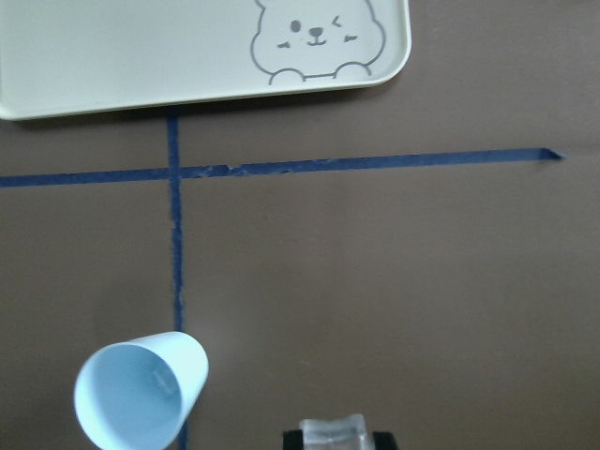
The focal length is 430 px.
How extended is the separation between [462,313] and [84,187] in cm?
34.1

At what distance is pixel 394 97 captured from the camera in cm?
36.0

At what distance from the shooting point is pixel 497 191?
349 millimetres

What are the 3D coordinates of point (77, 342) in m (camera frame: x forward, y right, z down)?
(0.383, -0.198, 0.105)

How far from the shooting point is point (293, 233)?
0.36 m

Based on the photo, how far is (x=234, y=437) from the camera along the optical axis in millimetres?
365

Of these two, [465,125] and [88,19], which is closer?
[465,125]

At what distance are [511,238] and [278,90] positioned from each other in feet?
0.73

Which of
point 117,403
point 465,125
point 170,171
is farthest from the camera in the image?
point 170,171

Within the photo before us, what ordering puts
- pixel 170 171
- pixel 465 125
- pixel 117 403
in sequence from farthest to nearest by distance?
pixel 170 171 → pixel 465 125 → pixel 117 403

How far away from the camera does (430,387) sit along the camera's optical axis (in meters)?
0.35

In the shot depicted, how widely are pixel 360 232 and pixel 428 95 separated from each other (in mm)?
126

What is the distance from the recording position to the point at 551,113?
0.35m

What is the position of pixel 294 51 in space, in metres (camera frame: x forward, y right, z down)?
(0.368, -0.005, -0.147)

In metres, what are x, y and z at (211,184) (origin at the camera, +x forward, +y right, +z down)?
(0.374, -0.077, -0.034)

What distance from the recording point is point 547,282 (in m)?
0.34

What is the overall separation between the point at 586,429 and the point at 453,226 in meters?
0.19

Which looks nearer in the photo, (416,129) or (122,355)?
(122,355)

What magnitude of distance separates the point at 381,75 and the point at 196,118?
0.16 m

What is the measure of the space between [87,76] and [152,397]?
0.28 meters

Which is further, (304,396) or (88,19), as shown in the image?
(88,19)

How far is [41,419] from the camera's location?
1.260 ft

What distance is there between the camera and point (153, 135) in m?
0.38
